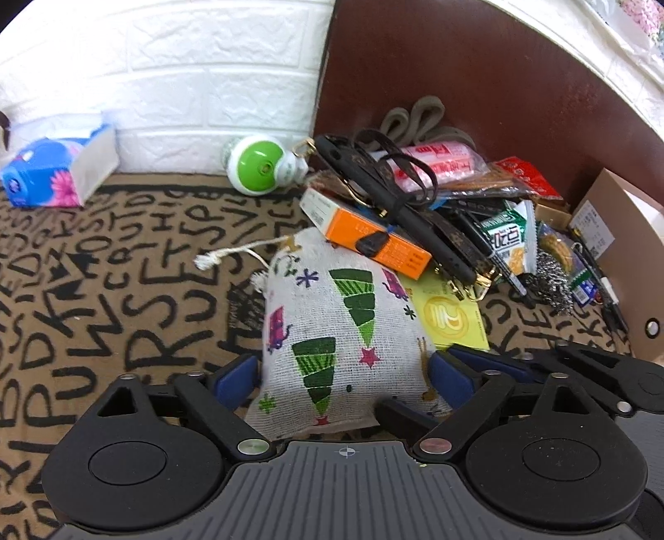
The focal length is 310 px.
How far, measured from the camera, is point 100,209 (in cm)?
23.3

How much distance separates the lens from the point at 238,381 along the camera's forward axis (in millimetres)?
113

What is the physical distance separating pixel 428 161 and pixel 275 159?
0.454ft

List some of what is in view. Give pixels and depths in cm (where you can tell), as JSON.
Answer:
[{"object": "cardboard container", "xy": [614, 233]}, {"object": "orange box", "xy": [404, 258], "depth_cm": 18.5}, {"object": "printed cloth pouch", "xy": [332, 328], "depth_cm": 13.3}]

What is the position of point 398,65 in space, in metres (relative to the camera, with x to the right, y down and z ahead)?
(0.053, -0.217, 0.251)

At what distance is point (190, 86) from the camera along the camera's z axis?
0.247m

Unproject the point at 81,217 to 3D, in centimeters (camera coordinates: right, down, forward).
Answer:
(-26.0, -6.5, 22.0)

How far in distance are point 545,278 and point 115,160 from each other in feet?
1.604

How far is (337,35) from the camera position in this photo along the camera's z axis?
22.6 centimetres

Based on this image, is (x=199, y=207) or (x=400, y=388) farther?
(x=199, y=207)

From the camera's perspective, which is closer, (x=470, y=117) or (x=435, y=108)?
(x=435, y=108)

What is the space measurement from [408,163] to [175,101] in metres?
0.254

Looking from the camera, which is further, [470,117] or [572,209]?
[572,209]

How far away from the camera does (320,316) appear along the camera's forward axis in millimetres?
139

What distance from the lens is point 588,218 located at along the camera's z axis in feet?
1.148

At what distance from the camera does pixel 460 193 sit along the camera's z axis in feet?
0.854

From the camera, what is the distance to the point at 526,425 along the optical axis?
6.2 centimetres

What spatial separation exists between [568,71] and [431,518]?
43.5 cm
